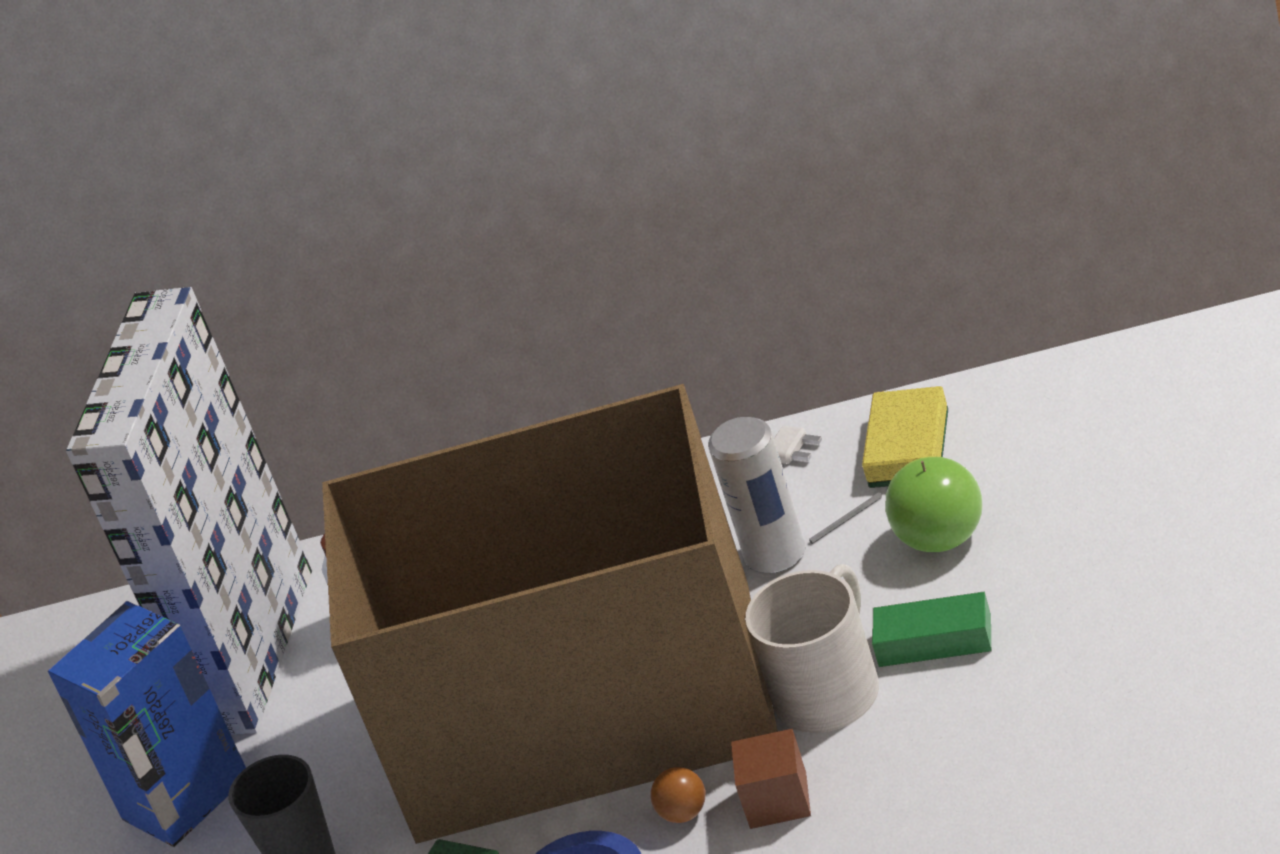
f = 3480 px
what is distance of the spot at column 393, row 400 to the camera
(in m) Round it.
I'd estimate 3.4m.

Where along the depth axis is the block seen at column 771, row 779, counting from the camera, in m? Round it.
Somewhere near 2.6m.

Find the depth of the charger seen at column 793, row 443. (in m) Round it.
Estimated at 3.0m.

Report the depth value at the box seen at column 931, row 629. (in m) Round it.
That's 2.8m.

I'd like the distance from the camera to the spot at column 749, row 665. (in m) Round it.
Around 2.7m.

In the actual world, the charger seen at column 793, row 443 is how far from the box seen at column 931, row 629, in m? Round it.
0.3m

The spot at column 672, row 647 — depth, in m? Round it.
About 2.7m from the camera.

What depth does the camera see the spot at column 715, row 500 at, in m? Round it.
2.8m from the camera.

